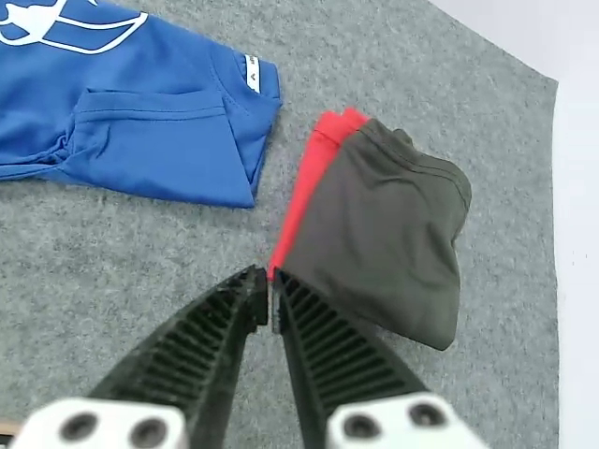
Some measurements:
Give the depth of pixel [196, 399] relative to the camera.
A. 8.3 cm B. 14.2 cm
A
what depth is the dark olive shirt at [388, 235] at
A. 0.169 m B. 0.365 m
B
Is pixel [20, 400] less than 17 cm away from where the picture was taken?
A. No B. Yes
A
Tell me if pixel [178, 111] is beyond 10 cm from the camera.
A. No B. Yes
B
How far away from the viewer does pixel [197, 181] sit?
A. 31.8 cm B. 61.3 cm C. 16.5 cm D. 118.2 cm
A
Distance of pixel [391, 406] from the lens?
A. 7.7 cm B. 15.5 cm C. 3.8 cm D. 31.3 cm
A
